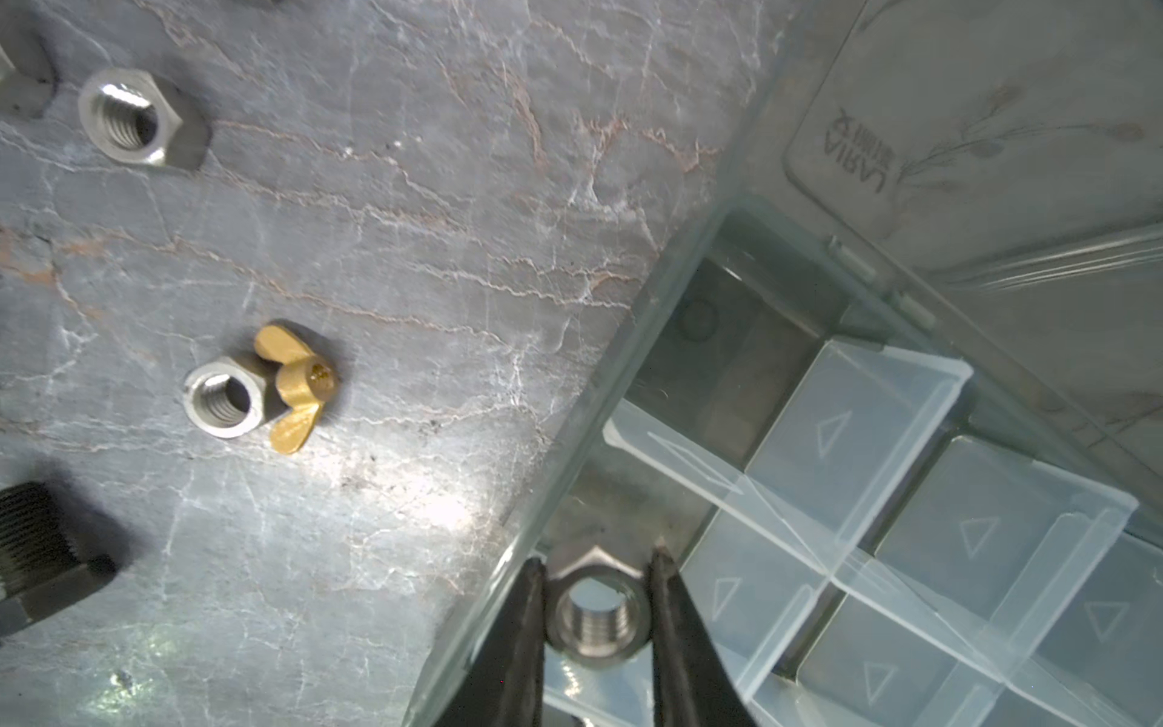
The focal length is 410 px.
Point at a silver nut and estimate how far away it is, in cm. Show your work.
Pixel: (147, 127)
Edges: (139, 165), (148, 73)
Span in pixels = sqrt((148 - 139)^2 + (165 - 73)^2) = 92 px
Physical span: about 2.6 cm
Distance from the camera = focal length * physical span / span in pixels = 410 * 2.6 / 92 = 11.6 cm
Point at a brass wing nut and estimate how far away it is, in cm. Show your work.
Pixel: (304, 382)
Edges: (291, 332), (308, 436)
Span in pixels = sqrt((308 - 291)^2 + (436 - 332)^2) = 105 px
Physical span: about 3.3 cm
Distance from the camera = focal length * physical span / span in pixels = 410 * 3.3 / 105 = 12.9 cm
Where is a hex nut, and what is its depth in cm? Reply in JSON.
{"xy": [232, 402], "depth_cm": 14.1}
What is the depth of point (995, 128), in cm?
15.5
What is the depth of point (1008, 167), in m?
0.158
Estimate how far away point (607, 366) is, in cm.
15.2
